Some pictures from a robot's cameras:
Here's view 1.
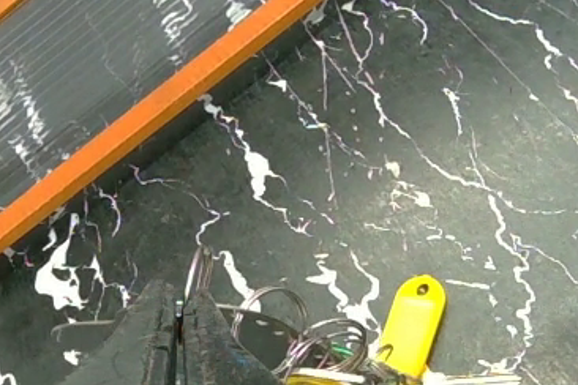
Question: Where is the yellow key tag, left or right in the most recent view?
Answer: right

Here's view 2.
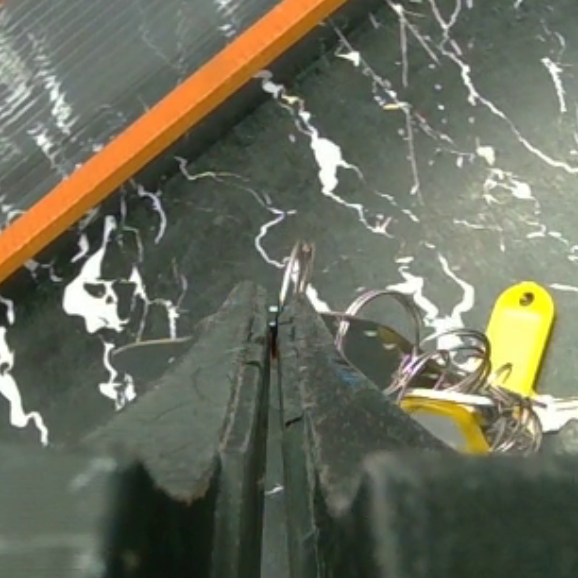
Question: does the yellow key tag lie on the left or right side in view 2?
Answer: right

